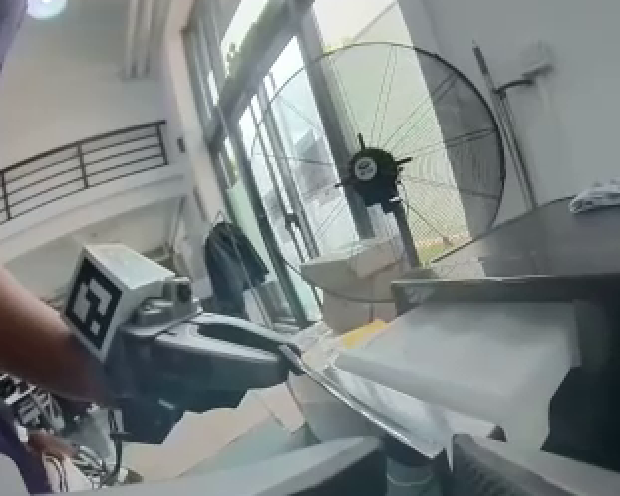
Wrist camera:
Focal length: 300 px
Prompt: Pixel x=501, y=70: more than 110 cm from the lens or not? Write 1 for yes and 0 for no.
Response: 0

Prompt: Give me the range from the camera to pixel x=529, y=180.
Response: 71 cm

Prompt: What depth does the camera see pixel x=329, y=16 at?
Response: 184 cm

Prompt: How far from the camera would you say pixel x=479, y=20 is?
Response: 75 cm

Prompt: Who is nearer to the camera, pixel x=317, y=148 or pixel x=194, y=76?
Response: pixel x=317, y=148

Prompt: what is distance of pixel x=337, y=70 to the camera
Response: 181 cm

